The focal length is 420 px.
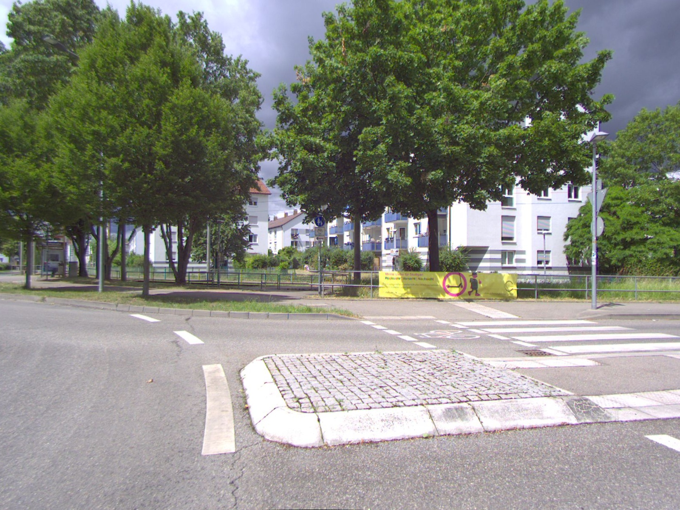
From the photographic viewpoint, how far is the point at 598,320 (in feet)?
37.2

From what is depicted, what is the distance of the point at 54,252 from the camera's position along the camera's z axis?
31.4m

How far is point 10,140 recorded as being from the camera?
14522 mm

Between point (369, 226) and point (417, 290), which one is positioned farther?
point (369, 226)

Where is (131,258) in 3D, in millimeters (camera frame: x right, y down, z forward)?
(-30994, 445, 60735)

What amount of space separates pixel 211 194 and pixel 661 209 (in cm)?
3163

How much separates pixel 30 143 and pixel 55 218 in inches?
120

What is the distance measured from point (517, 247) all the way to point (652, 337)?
27.9 meters

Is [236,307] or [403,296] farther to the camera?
[403,296]

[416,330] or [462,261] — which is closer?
[416,330]

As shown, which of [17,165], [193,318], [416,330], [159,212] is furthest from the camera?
[17,165]

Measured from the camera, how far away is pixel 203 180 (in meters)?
12.4

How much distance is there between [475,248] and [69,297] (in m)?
29.2

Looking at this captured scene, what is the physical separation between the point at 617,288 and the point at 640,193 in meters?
17.8

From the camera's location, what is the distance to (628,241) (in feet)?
100

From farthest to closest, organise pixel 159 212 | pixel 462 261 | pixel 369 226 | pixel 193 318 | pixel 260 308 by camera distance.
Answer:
1. pixel 369 226
2. pixel 462 261
3. pixel 159 212
4. pixel 260 308
5. pixel 193 318

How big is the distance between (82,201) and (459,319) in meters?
11.2

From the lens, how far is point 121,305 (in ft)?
37.0

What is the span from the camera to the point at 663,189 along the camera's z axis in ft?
101

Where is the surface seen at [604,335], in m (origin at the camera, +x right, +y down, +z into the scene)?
(5.51, 1.62, 9.06)

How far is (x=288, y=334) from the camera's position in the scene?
27.5ft

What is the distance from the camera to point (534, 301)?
14138mm

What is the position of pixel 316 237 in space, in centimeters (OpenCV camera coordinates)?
(-96, -65, 1664)
